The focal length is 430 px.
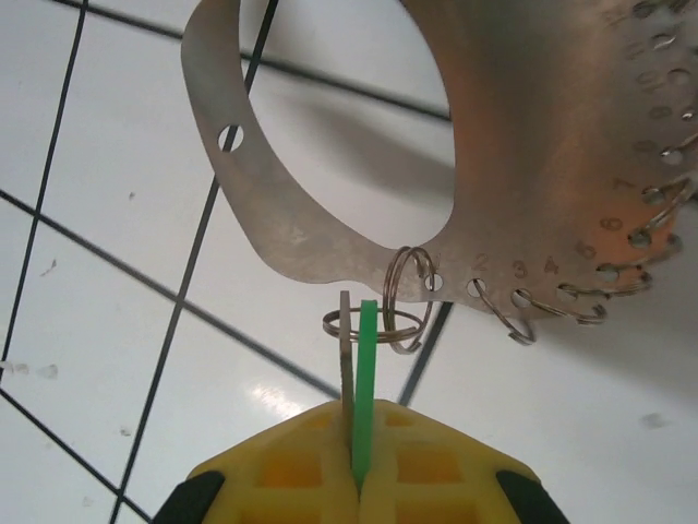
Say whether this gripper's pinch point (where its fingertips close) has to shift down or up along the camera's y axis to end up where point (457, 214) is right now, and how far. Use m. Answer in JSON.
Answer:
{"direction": "up", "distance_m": 0.050}

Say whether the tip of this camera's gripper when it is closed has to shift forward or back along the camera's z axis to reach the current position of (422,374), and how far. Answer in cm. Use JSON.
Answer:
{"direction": "forward", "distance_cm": 4.7}

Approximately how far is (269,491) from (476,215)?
95mm

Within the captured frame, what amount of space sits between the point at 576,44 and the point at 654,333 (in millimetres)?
80

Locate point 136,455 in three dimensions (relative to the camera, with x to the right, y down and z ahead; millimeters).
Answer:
(-95, 85, 192)

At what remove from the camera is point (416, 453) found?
7.0cm

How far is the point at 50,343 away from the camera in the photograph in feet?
0.70

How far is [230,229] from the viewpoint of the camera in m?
0.17

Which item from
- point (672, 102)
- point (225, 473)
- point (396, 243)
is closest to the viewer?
point (225, 473)

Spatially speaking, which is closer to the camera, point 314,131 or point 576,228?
point 576,228

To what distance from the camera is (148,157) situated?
0.598 ft

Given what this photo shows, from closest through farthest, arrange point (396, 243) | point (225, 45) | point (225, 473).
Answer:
point (225, 473) < point (396, 243) < point (225, 45)

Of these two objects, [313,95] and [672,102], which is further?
[313,95]

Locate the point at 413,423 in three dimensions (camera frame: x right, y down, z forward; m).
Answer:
(0.012, 0.028, 0.078)

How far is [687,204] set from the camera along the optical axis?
0.11 m

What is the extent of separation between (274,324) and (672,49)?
0.14m

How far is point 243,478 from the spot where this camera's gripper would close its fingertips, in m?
0.04

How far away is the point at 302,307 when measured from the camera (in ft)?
0.51

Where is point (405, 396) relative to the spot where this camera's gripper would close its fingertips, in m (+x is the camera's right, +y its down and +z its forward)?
(0.017, 0.009, 0.051)

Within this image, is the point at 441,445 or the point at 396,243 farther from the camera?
the point at 396,243

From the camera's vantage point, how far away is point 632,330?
117 millimetres

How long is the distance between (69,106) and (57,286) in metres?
0.09

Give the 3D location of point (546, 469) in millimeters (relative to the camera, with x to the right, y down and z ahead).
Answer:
(59, 60, 127)

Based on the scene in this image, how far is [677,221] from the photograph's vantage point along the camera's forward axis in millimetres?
112

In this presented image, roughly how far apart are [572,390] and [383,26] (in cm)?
12.7

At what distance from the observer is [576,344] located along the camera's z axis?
12.3 cm

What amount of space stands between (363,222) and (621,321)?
81mm
